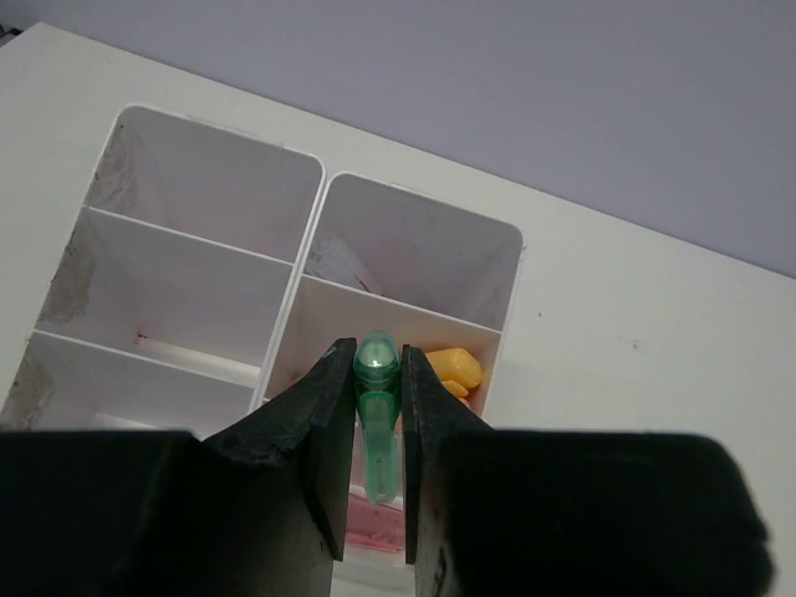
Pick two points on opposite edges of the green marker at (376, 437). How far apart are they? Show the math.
True size ~ 4.8 cm
Edges: (376, 332), (376, 503)
Apparent size = 503 - 332 = 171 px
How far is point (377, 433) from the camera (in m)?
0.125
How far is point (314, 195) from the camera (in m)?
0.238
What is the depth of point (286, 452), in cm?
6.8
